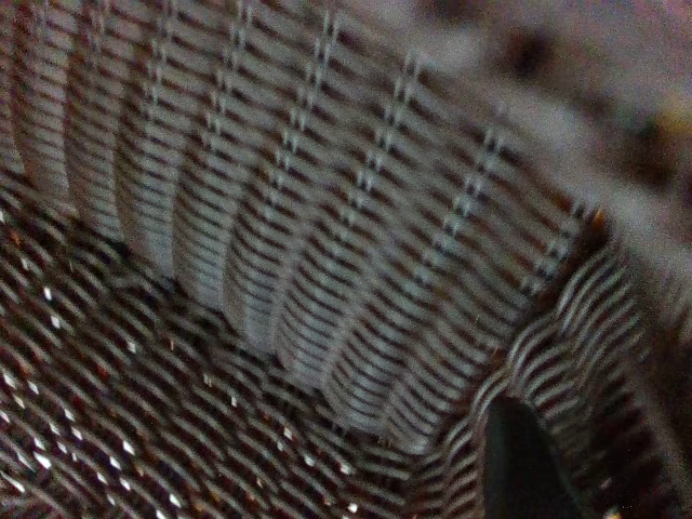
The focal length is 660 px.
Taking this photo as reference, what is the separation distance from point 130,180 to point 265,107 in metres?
0.06

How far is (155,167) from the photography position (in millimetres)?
228

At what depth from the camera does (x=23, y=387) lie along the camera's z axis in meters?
0.23

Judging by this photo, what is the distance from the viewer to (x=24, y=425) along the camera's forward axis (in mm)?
231

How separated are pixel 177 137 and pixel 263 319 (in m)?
0.07

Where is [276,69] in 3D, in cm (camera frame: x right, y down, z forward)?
(-1.9, -5.8, 19.7)

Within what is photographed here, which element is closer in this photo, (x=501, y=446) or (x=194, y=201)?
(x=501, y=446)

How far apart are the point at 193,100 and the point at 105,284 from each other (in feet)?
0.29

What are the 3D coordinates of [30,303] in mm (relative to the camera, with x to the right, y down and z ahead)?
(-115, 14, 247)

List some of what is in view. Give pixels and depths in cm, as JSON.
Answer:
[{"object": "dark weave", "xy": [271, 216], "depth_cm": 21.6}]

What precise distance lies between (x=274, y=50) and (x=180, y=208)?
68 millimetres

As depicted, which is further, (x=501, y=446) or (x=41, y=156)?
(x=41, y=156)

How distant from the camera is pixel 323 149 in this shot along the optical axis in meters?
0.20

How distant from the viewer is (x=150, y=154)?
8.90 inches

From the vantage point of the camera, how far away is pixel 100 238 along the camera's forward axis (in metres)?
0.26

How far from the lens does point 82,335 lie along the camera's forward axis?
246 mm

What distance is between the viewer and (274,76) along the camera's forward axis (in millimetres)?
198
